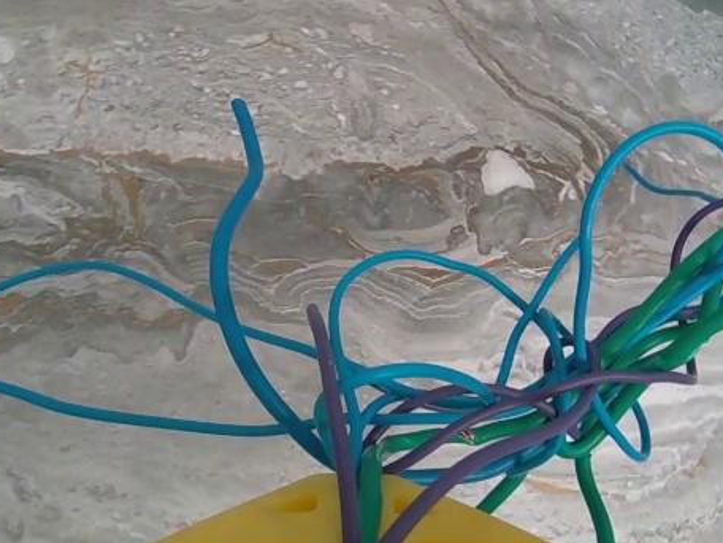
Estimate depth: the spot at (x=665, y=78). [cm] I'd say 27.3 centimetres.
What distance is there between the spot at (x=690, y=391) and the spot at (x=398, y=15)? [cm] 18.1 centimetres
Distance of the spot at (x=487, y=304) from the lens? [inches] That's 8.7 inches.
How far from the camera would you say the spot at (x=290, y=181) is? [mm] Roughly 213 millimetres.
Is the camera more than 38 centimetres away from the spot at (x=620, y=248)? no
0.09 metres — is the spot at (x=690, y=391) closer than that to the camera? no
